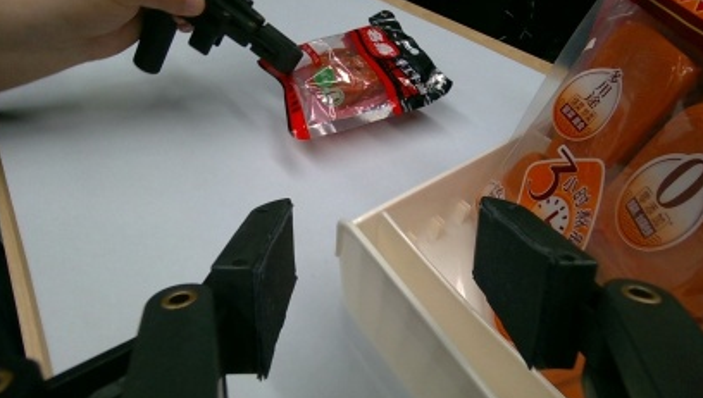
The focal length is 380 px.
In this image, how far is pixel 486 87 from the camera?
1.339 feet

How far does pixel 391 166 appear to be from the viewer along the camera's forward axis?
0.313 m

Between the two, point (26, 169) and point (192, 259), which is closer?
point (192, 259)

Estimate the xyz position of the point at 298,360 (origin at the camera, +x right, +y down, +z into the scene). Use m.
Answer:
(-0.028, 0.088, 0.202)

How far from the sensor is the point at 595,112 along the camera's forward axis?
172 millimetres

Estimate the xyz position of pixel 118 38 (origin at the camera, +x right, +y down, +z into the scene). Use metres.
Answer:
(-0.194, -0.133, 0.311)

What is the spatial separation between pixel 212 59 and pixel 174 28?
10.7cm

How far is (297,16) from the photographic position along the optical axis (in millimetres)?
529

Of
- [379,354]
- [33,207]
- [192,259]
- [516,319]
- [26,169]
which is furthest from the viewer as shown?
[26,169]

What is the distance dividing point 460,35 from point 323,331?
1.539ft

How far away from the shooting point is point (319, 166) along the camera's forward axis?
311mm

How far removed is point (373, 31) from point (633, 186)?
0.910ft

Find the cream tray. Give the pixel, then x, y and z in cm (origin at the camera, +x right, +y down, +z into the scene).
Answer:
(404, 295), at (1.9, 3.5, 13.6)

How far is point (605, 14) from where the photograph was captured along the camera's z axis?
0.183m

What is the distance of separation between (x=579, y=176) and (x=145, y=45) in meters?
0.351

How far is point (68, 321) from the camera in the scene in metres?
0.214

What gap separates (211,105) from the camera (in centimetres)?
36.8

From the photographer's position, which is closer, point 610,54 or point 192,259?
point 610,54
